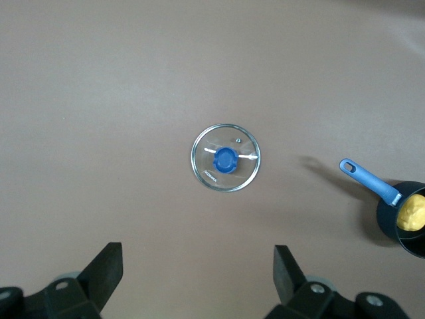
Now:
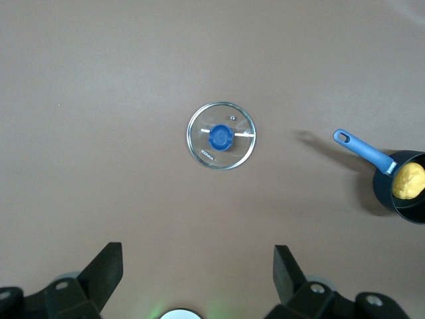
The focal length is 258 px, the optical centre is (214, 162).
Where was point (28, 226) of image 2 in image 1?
[22, 240]
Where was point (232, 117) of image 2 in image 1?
[238, 140]
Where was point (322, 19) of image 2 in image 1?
[331, 48]
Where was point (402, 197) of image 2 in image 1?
[405, 228]
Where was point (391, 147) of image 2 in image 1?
[395, 177]
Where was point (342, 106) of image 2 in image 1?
[348, 134]
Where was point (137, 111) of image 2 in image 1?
[142, 129]
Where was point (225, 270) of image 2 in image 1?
[222, 295]
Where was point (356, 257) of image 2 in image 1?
[357, 287]
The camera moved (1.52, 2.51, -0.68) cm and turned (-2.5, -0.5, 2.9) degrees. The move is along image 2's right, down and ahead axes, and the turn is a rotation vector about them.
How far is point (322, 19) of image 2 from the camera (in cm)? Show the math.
In image 1: (331, 48)
Lens distortion: small
With the camera's turn undone = (331, 48) rotated by (2.5, 0.5, -2.9) degrees = (330, 28)
Disparity in y = 28 − 19 = 9 px, too small to triangulate
Depth by eye ≈ 60.9 cm
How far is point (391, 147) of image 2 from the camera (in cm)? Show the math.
In image 1: (395, 177)
Lens distortion: small
With the camera's turn undone = (395, 177) rotated by (2.5, 0.5, -2.9) degrees = (398, 157)
Disparity in y = 157 − 147 = 10 px
Pixels from centre = 157 − 162 = -5 px
Depth = (focal length × move down − pixels from centre × move ahead) ÷ disparity = (258 × 2.51 − (-5) × (-0.68)) ÷ 10 = (647.58 − 3.4) ÷ 10 = 644.18 ÷ 10 = 64.4 cm
